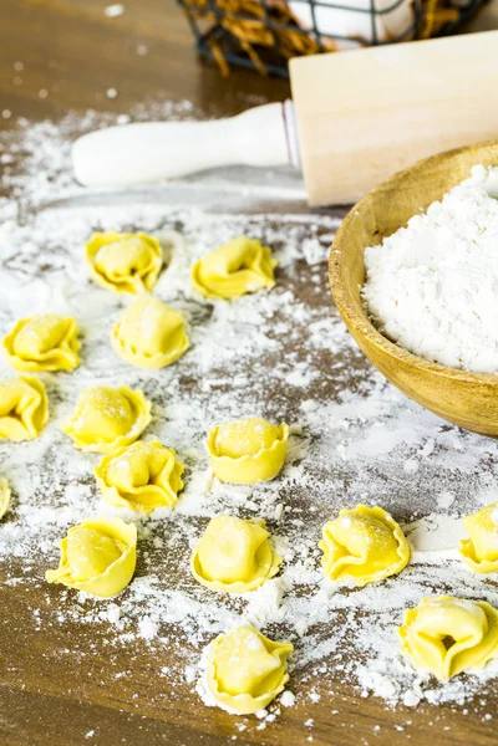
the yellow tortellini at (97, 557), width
3.6cm
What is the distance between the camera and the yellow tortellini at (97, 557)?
52.2cm
